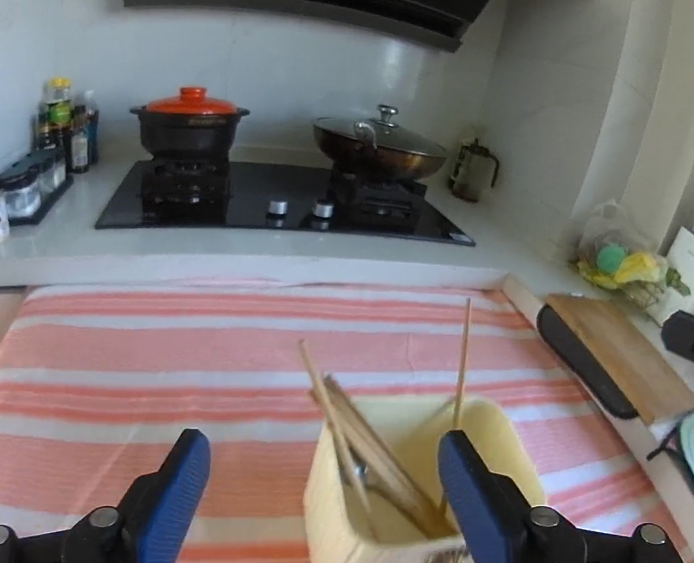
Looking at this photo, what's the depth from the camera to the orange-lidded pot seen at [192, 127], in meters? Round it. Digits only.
0.69
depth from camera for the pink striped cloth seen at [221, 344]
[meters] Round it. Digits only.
0.49
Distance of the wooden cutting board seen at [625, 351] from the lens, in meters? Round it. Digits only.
0.58
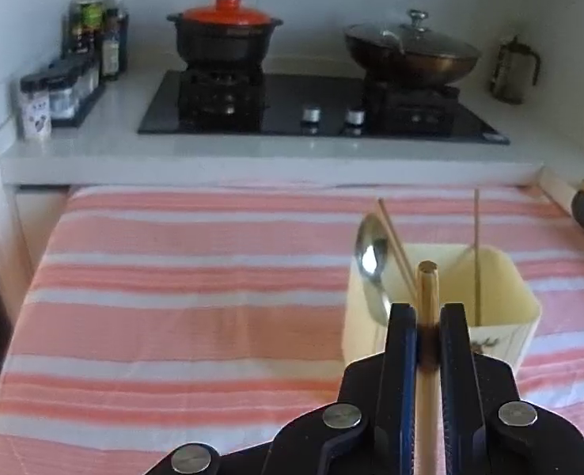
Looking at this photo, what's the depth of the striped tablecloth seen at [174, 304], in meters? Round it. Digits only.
0.56
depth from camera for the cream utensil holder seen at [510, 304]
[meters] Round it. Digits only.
0.44
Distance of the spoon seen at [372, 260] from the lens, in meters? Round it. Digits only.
0.45
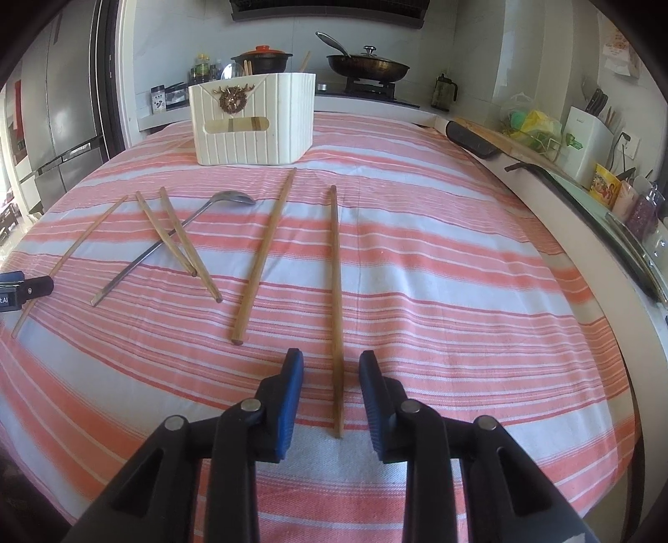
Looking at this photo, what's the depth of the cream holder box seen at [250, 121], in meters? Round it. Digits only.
0.26
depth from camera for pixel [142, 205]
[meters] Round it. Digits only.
0.23
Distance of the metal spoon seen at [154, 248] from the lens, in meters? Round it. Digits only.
0.18
